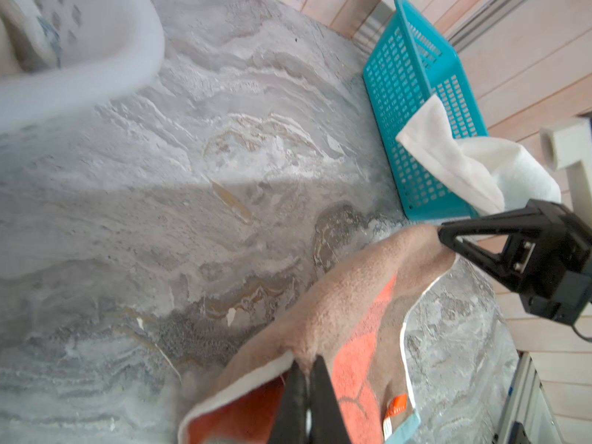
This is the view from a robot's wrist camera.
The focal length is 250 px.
Of the surface at column 439, row 322 and the surface at column 304, row 215, the camera is farther from the surface at column 439, row 322.
The distance between the lens and the surface at column 150, row 235 is 19.0 centimetres.
The camera's distance to the surface at column 269, row 425 comes out to 16.8 centimetres.
The estimated depth of the surface at column 99, row 403 from the camera is 14.9 centimetres.
The z-distance from the camera to the surface at column 434, row 335 is 36.7 centimetres.
The z-distance from the camera to the surface at column 184, row 35 is 25.9 centimetres.
The straight-line distance between the surface at column 304, row 215 and the surface at column 434, row 335 is 27.8 centimetres.
As the crow flies, the surface at column 99, row 403 to the surface at column 184, row 35 is 29.5 centimetres.
